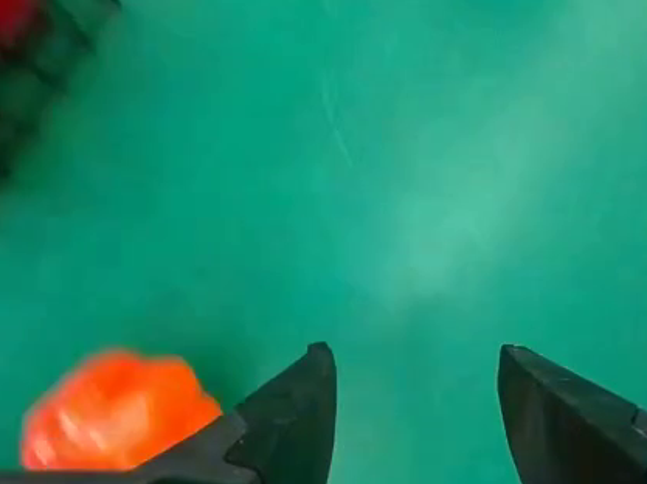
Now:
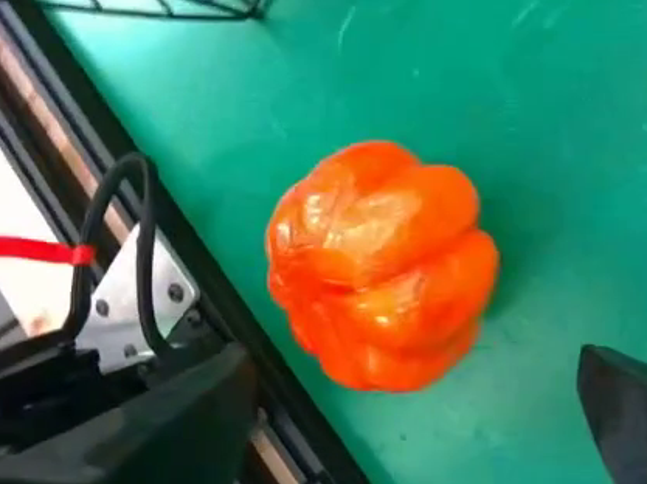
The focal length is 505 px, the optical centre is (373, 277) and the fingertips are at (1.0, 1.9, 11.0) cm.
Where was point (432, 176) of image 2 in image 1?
[159, 368]
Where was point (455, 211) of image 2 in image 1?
[182, 388]
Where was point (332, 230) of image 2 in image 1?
[91, 430]
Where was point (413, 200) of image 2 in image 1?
[150, 391]
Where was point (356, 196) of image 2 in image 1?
[103, 399]
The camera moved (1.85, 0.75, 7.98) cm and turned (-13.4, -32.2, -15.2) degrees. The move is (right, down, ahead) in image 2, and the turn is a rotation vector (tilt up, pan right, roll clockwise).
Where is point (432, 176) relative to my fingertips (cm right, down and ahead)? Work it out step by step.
In image 1: (159, 368)
Lens distortion: small
With the camera's turn undone = (159, 368) rotated by (13.4, 32.2, 15.2) degrees = (454, 227)
Disparity in y = 227 - 176 = 51 px
Pixels from centre = 227 - 277 = -50 px
Depth = (focal length * move down - pixels from centre * move ahead) / disparity = (505 * 0.75 - (-50) * 7.98) / 51 = (378.75 - (-399)) / 51 = 777.75 / 51 = 15.2 cm
Right of the camera = (x - centre x) * depth / focal length = (432 - 373) * 15.2 / 505 = 1.8 cm
Down from the camera = (y - centre y) * depth / focal length = (176 - 277) * 15.2 / 505 = -3.0 cm
From the fingertips = (right, down, depth) - fingertips = (1.8, -3.0, 15.2) - (1.0, 1.9, 11.0) = (0.8, -4.9, 4.2) cm
If I closed now, would that point be between the fingertips? no
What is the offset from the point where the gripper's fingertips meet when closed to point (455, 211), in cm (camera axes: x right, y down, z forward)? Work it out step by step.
In image 1: (182, 388)
Lens distortion: small
With the camera's turn undone = (182, 388) rotated by (13.4, 32.2, 15.2) degrees = (469, 251)
Disparity in y = 251 - 211 = 40 px
Pixels from centre = 251 - 277 = -26 px
Depth = (focal length * move down - pixels from centre * move ahead) / disparity = (505 * 0.75 - (-26) * 7.98) / 40 = (378.75 - (-207.48)) / 40 = 586.23 / 40 = 14.7 cm
Right of the camera = (x - centre x) * depth / focal length = (455 - 373) * 14.7 / 505 = 2.4 cm
Down from the camera = (y - centre y) * depth / focal length = (211 - 277) * 14.7 / 505 = -1.9 cm
From the fingertips = (right, down, depth) - fingertips = (2.4, -1.9, 14.7) - (1.0, 1.9, 11.0) = (1.4, -3.8, 3.7) cm
If I closed now, would that point be between the fingertips? no
